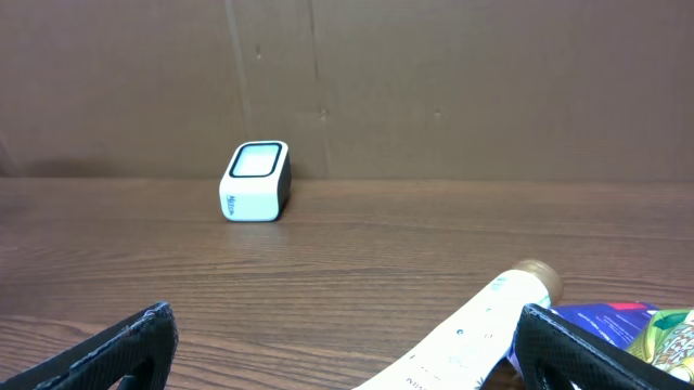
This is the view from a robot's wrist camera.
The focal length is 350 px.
sideways and vertical correction to aim the gripper at the white tube?
Depth aside, aligning with the white tube needs a move of 0.073 metres to the right and 0.139 metres down.
What is the depth gap between the gripper fingertips and the white tube, along the approach direction only?
The approach-axis offset between the TCP and the white tube is 0.102 metres.
